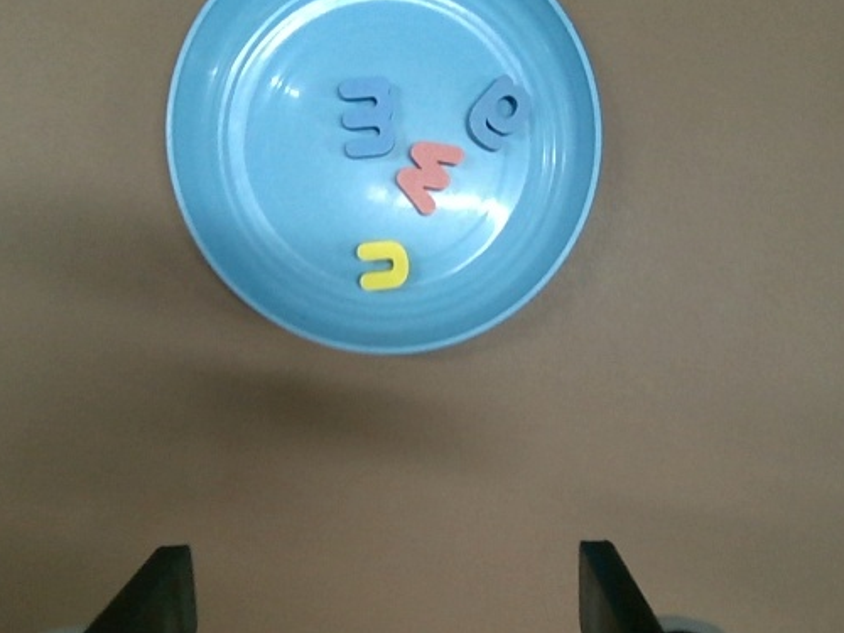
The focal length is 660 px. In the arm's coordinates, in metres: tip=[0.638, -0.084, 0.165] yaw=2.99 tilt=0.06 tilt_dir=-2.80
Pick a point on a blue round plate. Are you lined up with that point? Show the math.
Blue round plate: pixel (233, 24)
Spot straight below the gripper: (388, 402)
Offset right in the picture ≈ -0.066 m
Offset up in the picture ≈ 0.179 m
Picture right, in the arm's axes = (cos(yaw), sin(yaw)) = (cos(2.99), sin(2.99)) = (-0.989, 0.151)
Picture up, in the arm's axes = (-sin(yaw), cos(yaw)) = (-0.151, -0.989)
Move = offset right × picture right + offset up × picture up = -0.066 × (-0.989, 0.151) + 0.179 × (-0.151, -0.989) = (0.038, -0.187) m
Target = tip + move = (0.638, -0.084) + (0.038, -0.187) = (0.676, -0.271) m
Distance to move = √(0.038² + (-0.187)²) = 0.191 m
Lined up (within 0.02 m)? 0.191 ≥ 0.02, so no
